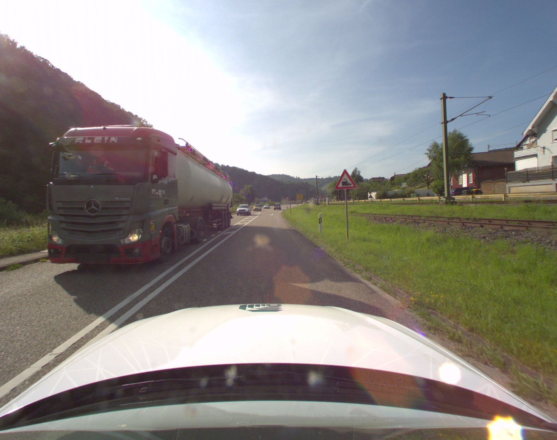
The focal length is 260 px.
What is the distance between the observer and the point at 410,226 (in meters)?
10.5

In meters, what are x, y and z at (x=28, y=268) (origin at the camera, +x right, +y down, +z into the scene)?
(-6.11, 1.18, 5.90)

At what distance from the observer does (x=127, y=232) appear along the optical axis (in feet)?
20.9

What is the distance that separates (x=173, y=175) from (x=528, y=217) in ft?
39.3

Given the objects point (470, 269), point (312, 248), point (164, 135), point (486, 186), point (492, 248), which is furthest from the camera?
point (486, 186)

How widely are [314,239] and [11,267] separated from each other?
9.49 metres

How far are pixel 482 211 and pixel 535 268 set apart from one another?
10.0m

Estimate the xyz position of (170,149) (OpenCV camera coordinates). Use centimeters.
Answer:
(-320, -205, 729)

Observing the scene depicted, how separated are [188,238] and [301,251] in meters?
3.97

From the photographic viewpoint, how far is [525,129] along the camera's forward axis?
1201 inches

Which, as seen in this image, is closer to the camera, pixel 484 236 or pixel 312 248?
pixel 484 236

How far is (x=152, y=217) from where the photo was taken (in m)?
6.44

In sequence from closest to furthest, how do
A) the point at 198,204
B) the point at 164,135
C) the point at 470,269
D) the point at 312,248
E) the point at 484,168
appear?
the point at 470,269 → the point at 164,135 → the point at 312,248 → the point at 198,204 → the point at 484,168

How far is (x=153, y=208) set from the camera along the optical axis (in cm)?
642

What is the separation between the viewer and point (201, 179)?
35.1 feet

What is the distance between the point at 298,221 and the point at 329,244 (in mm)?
10658

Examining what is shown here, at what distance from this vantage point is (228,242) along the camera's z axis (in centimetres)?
1055

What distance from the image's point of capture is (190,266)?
6.33 m

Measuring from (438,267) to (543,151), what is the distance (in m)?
35.3

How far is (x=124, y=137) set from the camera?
6616 mm

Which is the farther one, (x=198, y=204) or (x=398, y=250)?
(x=198, y=204)

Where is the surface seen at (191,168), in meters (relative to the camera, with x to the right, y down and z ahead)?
(-3.44, -1.98, 9.80)

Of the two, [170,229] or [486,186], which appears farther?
[486,186]
